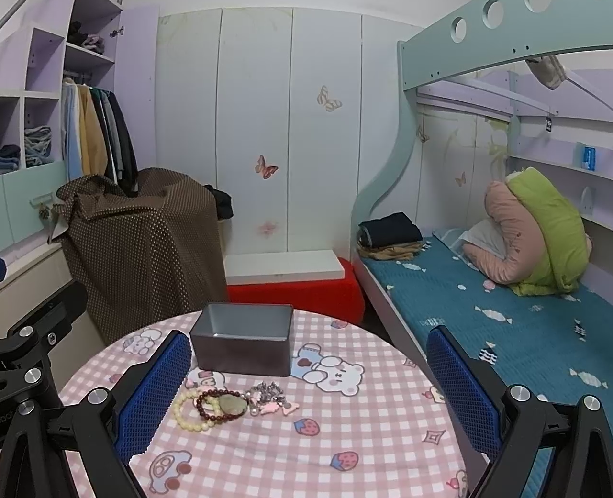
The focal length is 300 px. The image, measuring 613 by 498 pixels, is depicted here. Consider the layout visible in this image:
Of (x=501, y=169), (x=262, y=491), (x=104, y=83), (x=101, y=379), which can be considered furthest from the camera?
(x=501, y=169)

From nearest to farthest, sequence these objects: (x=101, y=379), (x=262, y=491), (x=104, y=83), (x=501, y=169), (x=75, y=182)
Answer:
(x=262, y=491) → (x=101, y=379) → (x=75, y=182) → (x=104, y=83) → (x=501, y=169)

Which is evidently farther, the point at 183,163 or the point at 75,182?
the point at 183,163

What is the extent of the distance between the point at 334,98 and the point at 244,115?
51.0cm

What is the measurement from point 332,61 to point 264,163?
718 mm

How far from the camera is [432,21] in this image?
1.382 meters

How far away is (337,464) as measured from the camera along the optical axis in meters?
0.266

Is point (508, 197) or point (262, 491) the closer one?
point (262, 491)

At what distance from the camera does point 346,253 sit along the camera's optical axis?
1840 mm

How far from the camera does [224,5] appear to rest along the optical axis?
1.238m

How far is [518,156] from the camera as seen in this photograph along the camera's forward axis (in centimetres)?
154.8

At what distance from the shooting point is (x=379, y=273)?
1.405 meters

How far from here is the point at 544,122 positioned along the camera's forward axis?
4.339ft

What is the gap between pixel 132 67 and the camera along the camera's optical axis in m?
1.219

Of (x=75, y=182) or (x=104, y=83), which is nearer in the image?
(x=75, y=182)

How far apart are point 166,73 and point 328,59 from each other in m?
0.929

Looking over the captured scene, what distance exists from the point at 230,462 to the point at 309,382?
16.8 centimetres

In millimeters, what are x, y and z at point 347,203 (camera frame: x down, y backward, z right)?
(-269, -1730, 240)

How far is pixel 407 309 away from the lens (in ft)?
3.587

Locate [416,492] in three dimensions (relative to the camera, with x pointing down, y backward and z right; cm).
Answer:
(25.7, -21.8, 11.7)

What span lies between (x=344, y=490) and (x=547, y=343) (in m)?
1.021

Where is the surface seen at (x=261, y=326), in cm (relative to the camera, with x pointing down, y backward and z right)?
(13.1, -48.6, -7.7)

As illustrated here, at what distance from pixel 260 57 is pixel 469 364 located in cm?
173.4
